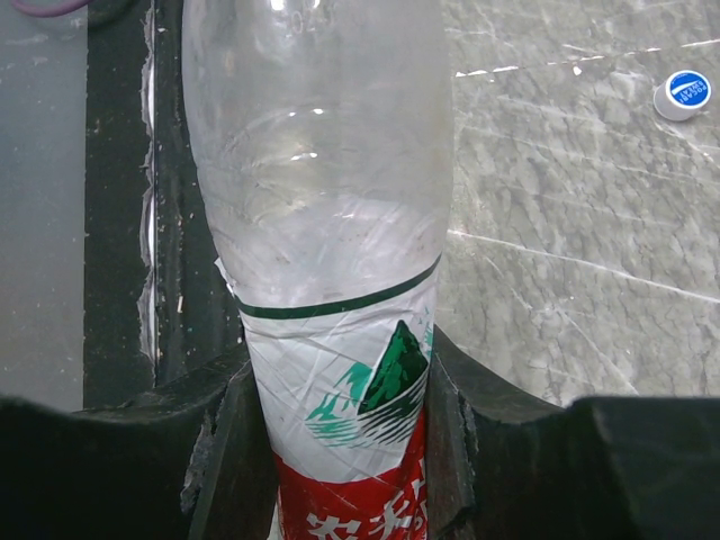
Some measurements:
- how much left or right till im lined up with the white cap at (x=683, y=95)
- Roughly 8.5 inches right.
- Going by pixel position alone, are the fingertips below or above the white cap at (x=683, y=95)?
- In the photo, the fingertips are below the white cap at (x=683, y=95).
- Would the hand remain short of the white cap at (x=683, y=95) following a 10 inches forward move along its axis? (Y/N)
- N
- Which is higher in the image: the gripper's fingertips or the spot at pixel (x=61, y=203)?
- The spot at pixel (x=61, y=203) is higher in the image.
